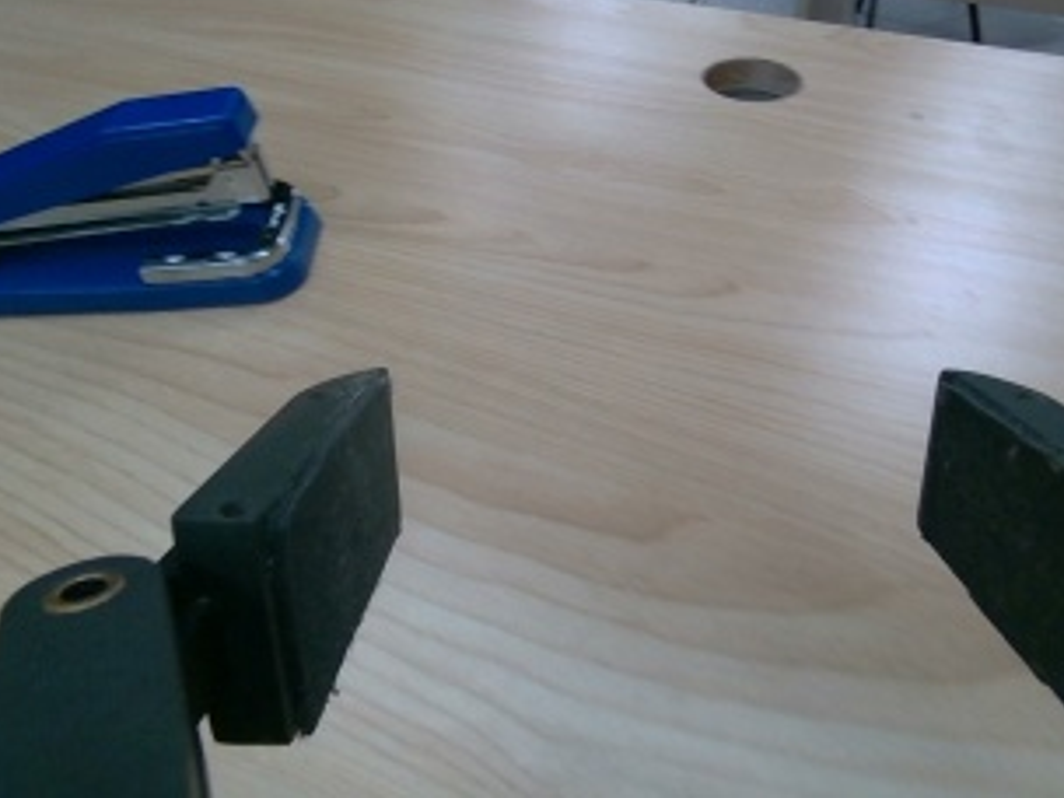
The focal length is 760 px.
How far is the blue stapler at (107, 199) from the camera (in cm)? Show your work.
Real size: about 6.4 cm
Opposite edges: (101, 115), (116, 310)
Apparent size = sqrt((116 - 101)^2 + (310 - 115)^2) = 196 px
Distance = focal length * real size / apparent size = 760 * 6.4 / 196 = 24.8 cm
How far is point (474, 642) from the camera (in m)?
0.179
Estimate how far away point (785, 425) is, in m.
0.223
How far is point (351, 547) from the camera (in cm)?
8.3
